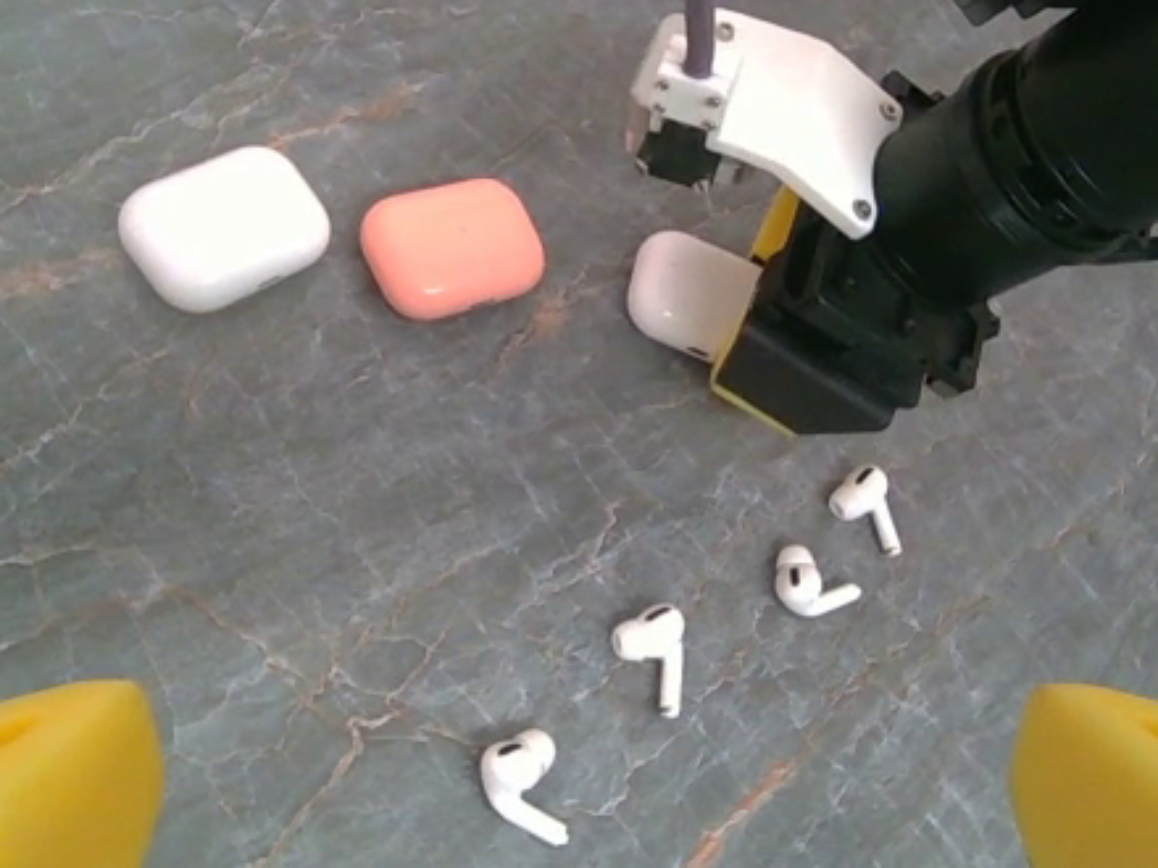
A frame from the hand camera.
If the robot picked up the white charging case @ (235, 222), which horizontal direction would it need to carry it to reach the white earbud @ (511, 766)?

right

Quick one: the white charging case @ (235, 222) narrower than 3 cm? True or false?

false

If the white earbud @ (511, 766) is your reference, is the white charging case @ (235, 222) up or down in this image?

up

